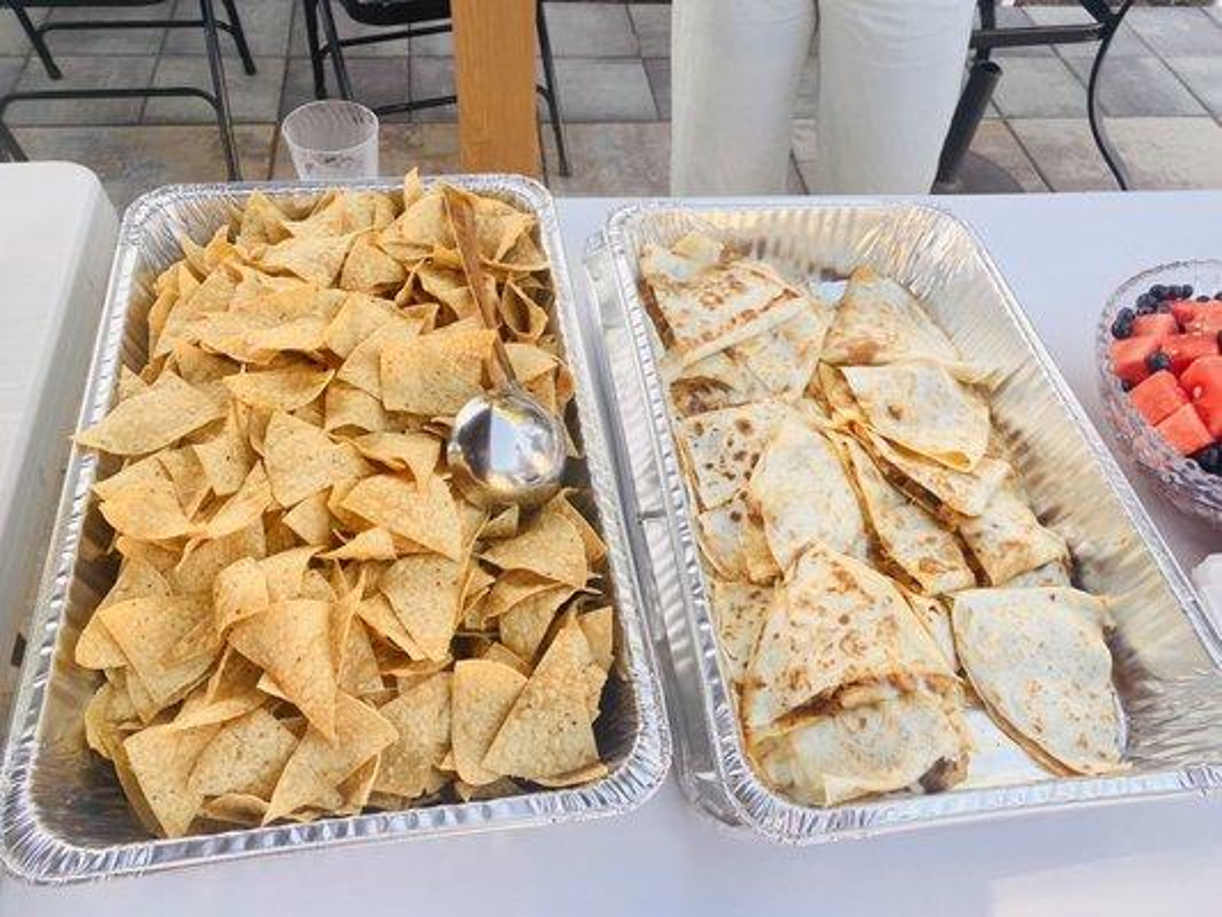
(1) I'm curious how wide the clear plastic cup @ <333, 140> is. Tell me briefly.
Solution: About 2.7in, judging by the image.
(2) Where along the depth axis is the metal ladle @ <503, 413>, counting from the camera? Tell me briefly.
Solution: Maybe 33.5in.
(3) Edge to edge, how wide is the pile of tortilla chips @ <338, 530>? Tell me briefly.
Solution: It's about 11.2in across.
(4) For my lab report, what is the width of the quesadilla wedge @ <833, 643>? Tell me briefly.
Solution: About 4.1in, judging by the image.
